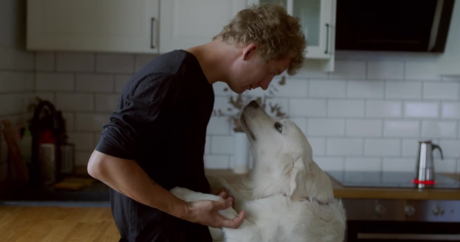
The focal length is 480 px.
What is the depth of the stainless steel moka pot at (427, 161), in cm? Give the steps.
Edges: (430, 140), (423, 188)
Physical span ≈ 24.2 cm
Apparent span = √((430 − 423)² + (188 − 140)²) = 49 px
Distance = focal length × physical span / apparent span = 480 × 24.2 / 49 = 237.1 cm
